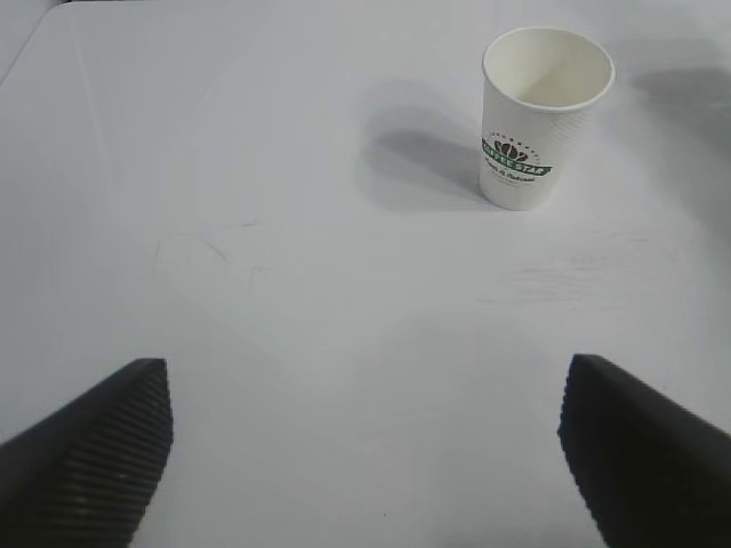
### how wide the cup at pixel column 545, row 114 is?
Roughly 70 mm.

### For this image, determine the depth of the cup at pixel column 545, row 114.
It's roughly 373 mm from the lens.

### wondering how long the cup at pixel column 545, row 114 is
132 mm.

